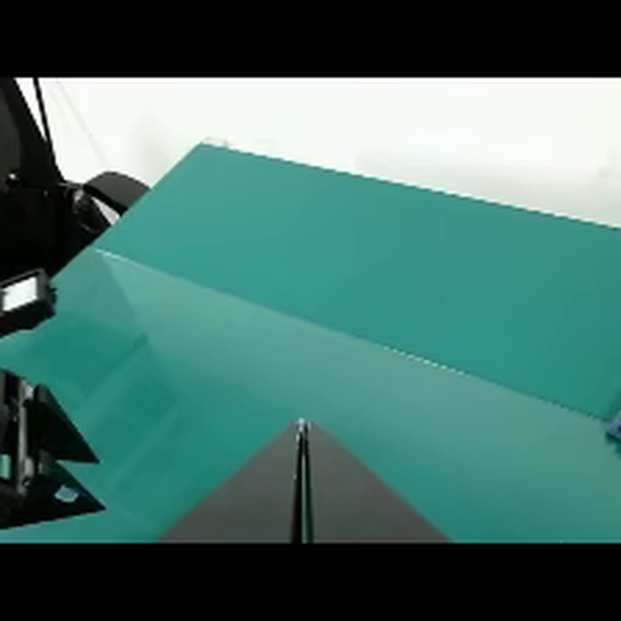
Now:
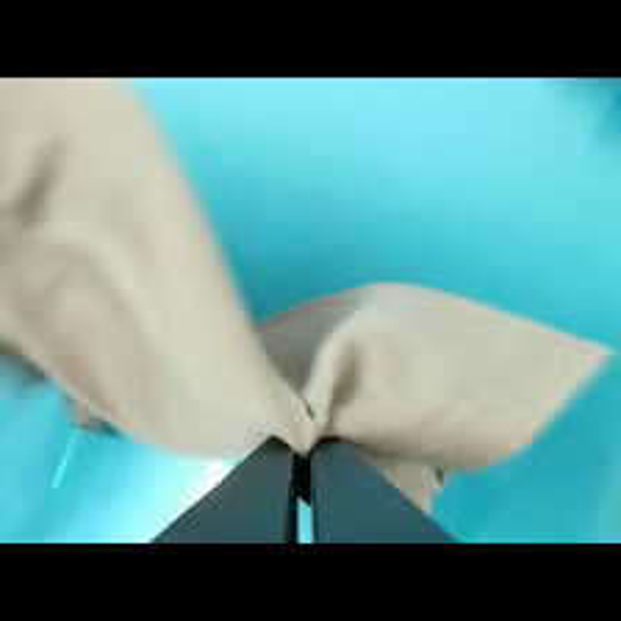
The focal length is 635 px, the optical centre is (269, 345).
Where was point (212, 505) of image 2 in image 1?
on the gripper
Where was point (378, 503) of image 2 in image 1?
on the gripper
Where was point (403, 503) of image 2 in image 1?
on the gripper
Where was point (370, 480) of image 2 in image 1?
on the gripper
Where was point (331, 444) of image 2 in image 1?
on the gripper
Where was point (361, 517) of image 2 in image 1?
on the gripper
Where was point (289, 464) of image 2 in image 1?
on the gripper
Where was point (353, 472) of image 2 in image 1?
on the gripper
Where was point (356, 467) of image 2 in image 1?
on the gripper
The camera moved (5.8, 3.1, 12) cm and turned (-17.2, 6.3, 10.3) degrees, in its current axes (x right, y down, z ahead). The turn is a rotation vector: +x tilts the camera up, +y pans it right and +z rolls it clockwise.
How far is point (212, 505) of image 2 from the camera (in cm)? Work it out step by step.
In image 1: it moves with the camera, so can't triangulate
Depth ≈ 11.7 cm
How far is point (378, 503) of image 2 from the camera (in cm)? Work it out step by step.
In image 1: it moves with the camera, so can't triangulate
Depth ≈ 11.6 cm
